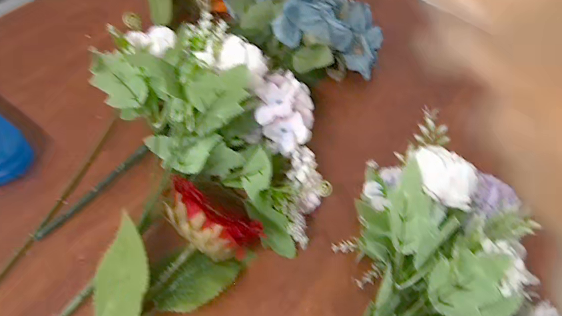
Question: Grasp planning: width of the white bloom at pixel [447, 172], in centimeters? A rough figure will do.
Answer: 4 centimeters

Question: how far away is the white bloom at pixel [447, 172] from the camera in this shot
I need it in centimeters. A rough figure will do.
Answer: The depth is 32 centimeters.

